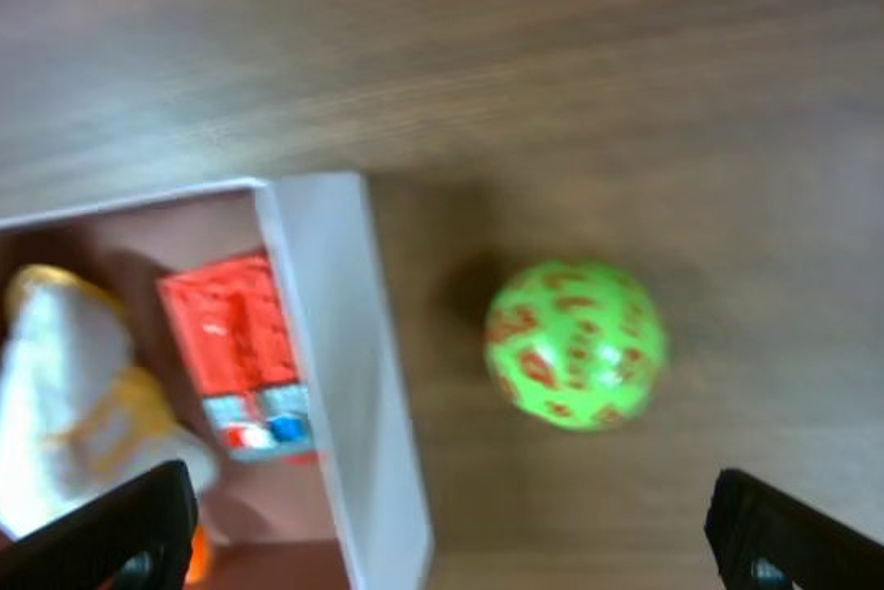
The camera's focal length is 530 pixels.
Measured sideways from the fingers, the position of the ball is 1.5 inches right.
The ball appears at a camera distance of 6.9 inches.
